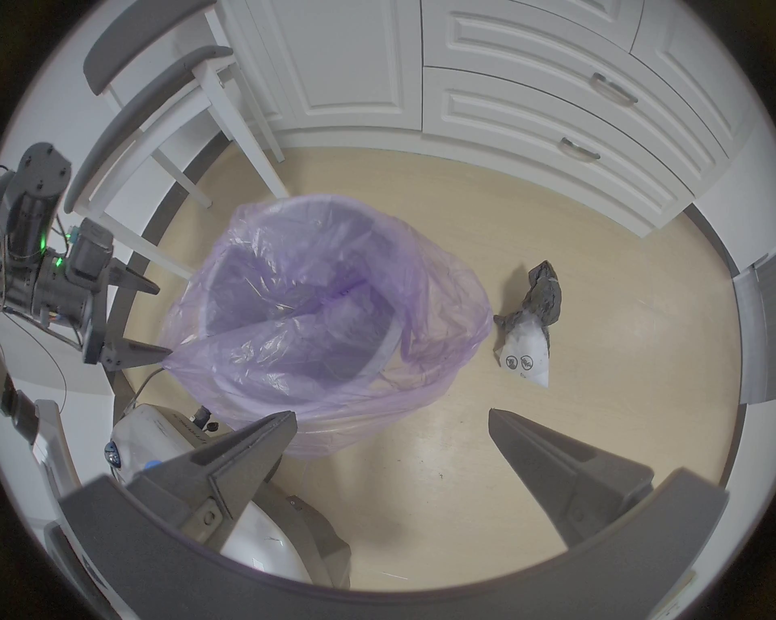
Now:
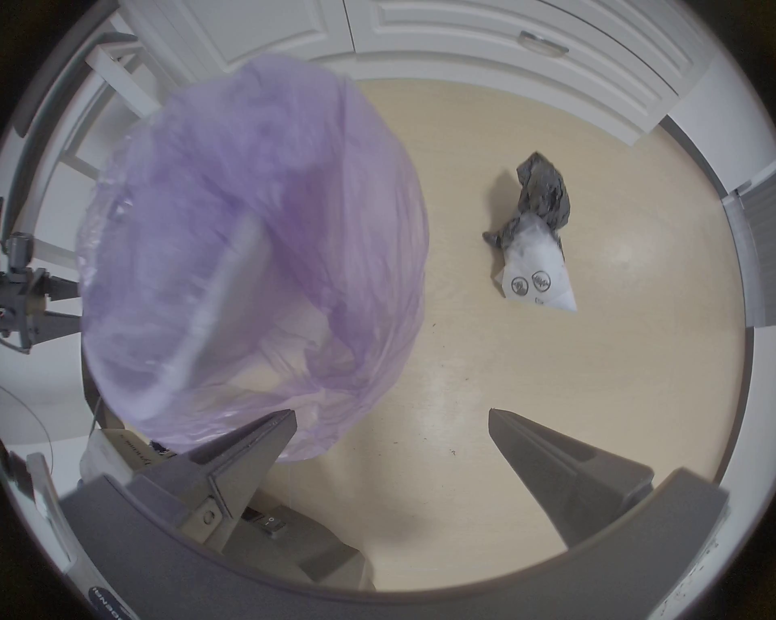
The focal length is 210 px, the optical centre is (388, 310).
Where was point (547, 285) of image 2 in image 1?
[530, 366]
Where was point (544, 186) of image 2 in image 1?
[542, 298]
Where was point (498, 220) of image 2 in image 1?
[507, 308]
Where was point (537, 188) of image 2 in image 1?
[537, 297]
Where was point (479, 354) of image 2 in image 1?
[473, 405]
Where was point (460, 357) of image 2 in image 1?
[459, 405]
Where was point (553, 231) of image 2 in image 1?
[544, 327]
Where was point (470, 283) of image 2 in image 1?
[477, 352]
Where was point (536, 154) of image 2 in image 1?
[546, 262]
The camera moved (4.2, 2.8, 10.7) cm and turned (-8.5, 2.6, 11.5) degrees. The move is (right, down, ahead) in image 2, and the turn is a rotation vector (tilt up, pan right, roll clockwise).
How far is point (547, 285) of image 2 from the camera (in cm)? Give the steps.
Match in image 1: (530, 366)
Lens distortion: too large to triangulate
Depth ≈ 20.3 cm
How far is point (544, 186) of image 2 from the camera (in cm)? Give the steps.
Match in image 1: (542, 298)
Lens distortion: too large to triangulate
Depth ≈ 17.2 cm
